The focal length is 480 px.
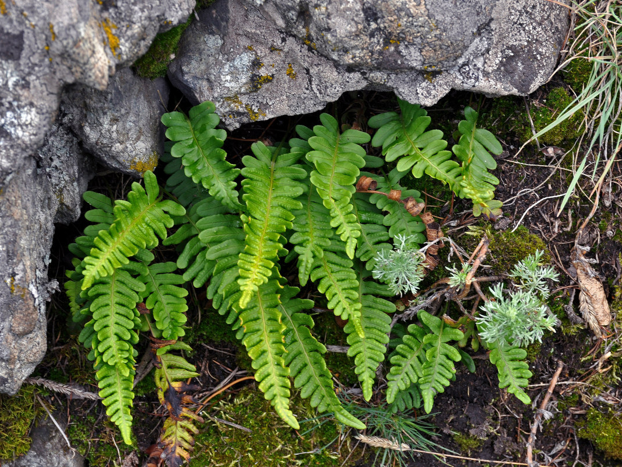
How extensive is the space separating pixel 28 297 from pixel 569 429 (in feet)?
12.3

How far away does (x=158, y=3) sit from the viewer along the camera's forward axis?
256 centimetres

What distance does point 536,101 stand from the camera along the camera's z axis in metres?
3.45

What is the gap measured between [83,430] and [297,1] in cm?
329

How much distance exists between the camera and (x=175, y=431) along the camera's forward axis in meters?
3.35

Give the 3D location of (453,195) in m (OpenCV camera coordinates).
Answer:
(1.07, -0.28, 3.59)

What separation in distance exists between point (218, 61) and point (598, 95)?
268 centimetres

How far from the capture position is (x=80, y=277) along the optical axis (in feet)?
10.8

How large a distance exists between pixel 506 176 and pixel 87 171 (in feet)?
9.87

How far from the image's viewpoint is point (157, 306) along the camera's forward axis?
3243 mm

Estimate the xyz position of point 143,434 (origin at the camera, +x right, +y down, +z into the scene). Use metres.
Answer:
(-1.24, 1.49, 3.54)

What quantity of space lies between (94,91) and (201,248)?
3.90 ft

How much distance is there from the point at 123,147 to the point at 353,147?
1527 mm

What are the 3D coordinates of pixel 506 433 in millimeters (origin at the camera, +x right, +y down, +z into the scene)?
(1412, 1444, 3483)

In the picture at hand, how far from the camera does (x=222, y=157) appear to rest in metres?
3.08

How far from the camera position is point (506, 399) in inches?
137

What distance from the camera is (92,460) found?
11.4 feet

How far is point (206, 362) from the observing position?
3679 mm
